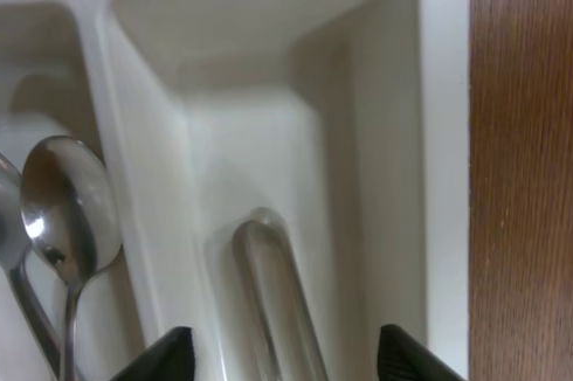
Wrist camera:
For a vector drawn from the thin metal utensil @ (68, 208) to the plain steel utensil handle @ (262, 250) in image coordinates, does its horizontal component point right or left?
right

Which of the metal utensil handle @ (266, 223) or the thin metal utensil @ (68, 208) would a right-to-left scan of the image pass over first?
the metal utensil handle

